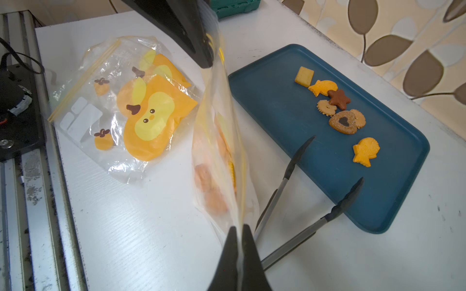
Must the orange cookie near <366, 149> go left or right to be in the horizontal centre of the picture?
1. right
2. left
2
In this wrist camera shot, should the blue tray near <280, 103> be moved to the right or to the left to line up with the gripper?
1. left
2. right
1
